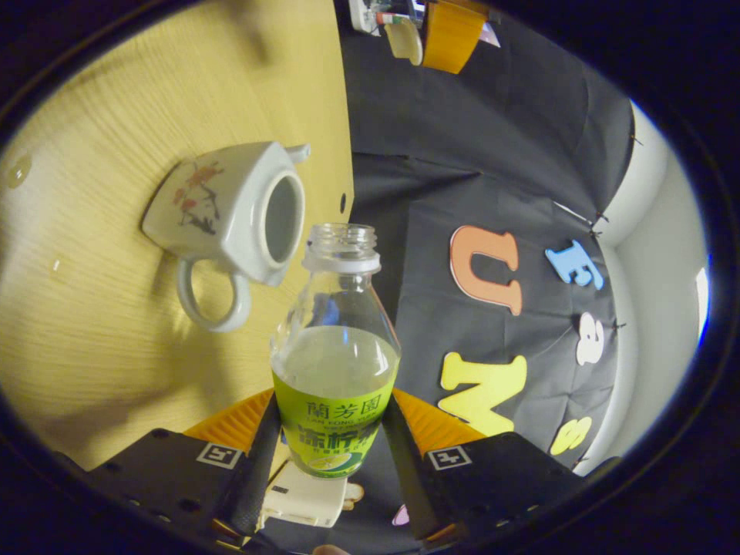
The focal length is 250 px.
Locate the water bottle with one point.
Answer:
(335,370)

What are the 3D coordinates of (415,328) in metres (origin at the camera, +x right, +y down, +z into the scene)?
(0.122, 0.146, 0.638)

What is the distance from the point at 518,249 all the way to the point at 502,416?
575mm

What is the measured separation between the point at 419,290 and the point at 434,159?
566 mm

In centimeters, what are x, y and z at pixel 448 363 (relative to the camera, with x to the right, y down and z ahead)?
(20.7, 23.9, 59.2)

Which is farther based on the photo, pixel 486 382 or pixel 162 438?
pixel 486 382

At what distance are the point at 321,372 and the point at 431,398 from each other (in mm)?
574

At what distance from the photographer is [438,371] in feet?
1.916

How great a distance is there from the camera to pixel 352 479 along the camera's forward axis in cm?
42.5

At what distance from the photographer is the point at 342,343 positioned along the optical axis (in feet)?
0.303

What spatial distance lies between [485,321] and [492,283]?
136 mm

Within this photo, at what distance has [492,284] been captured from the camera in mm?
696

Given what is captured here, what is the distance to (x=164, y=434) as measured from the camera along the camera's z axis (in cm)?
5.0

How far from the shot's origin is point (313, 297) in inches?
3.79

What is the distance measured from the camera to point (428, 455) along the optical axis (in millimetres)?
64

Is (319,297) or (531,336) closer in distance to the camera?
(319,297)

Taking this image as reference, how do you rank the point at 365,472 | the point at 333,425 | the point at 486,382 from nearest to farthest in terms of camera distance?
1. the point at 333,425
2. the point at 365,472
3. the point at 486,382

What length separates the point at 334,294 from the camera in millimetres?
95
